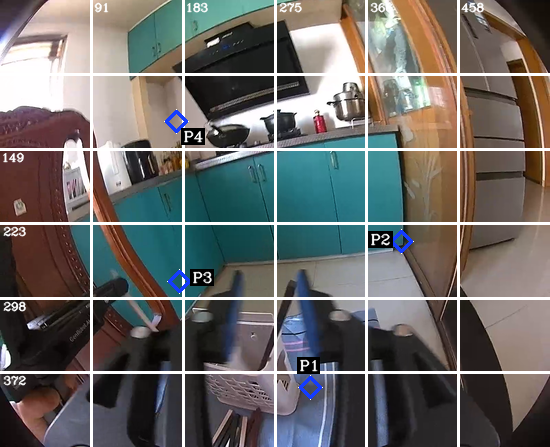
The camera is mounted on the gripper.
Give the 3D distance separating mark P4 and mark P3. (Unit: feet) ~5.0 ft
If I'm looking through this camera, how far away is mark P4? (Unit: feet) ~5.7 ft
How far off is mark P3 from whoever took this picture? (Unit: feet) ~3.5 ft
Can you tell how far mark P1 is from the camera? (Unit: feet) ~0.8 ft
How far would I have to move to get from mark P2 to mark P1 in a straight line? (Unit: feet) ~4.0 ft
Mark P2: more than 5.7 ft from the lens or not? no
